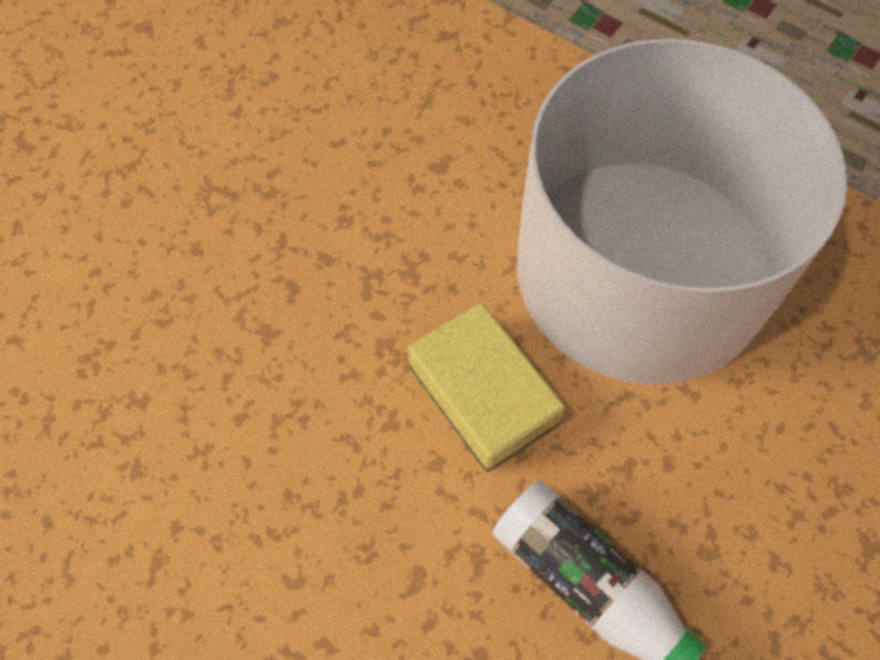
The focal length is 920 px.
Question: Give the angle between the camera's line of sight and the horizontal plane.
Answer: Roughly 63°.

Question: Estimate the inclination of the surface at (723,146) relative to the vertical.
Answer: Roughly 1°.

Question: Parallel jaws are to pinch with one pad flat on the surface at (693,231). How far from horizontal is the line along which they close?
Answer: Roughly 90°.

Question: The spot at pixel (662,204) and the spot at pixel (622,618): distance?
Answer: Roughly 0.300 metres.

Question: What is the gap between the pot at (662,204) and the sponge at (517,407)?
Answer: Roughly 0.029 metres.

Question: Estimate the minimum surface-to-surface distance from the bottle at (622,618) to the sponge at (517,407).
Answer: Roughly 0.027 metres.

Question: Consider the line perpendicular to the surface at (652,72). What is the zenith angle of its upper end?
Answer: Roughly 90°.

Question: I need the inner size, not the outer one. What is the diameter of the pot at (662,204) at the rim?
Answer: Roughly 0.175 metres.

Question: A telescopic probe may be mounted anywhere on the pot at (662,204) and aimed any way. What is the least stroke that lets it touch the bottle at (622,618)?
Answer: Roughly 0.091 metres.

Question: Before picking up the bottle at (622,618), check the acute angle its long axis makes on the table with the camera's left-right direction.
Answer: Roughly 44°.

